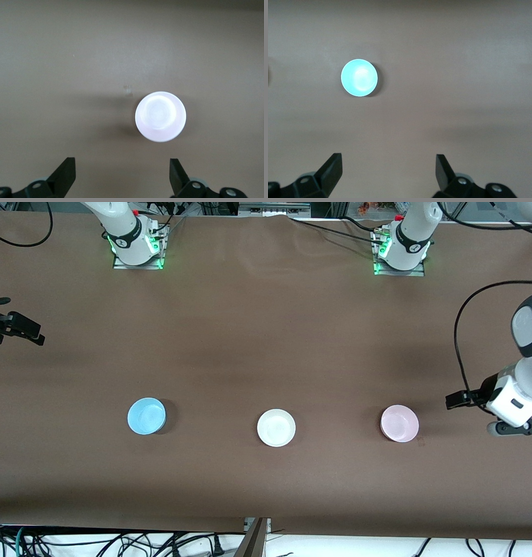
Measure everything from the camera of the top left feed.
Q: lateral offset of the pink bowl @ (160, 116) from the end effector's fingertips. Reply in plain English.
3.2 in to the right, more or less.
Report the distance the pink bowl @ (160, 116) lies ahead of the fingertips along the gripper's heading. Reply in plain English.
Looks like 10.0 in.
